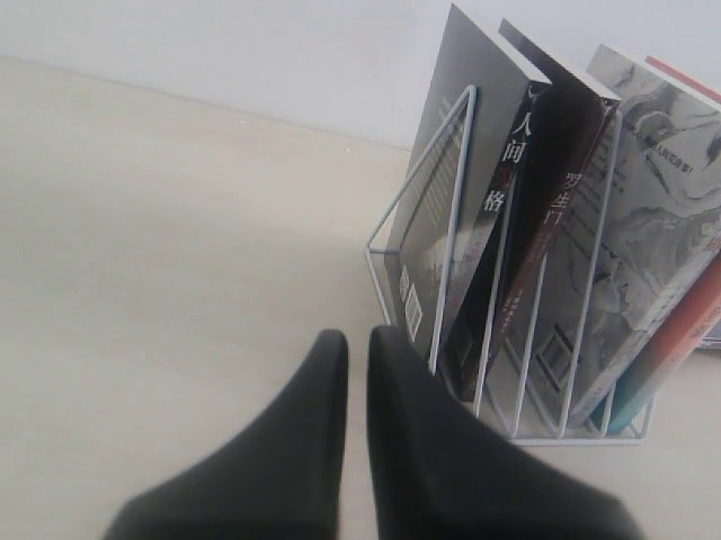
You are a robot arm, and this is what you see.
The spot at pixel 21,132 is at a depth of 52.3 cm.
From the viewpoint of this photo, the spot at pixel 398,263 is 44.5 cm away.
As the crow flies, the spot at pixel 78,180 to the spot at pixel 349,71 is 31.1 cm.
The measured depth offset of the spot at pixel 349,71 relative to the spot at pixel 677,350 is 31.4 cm.
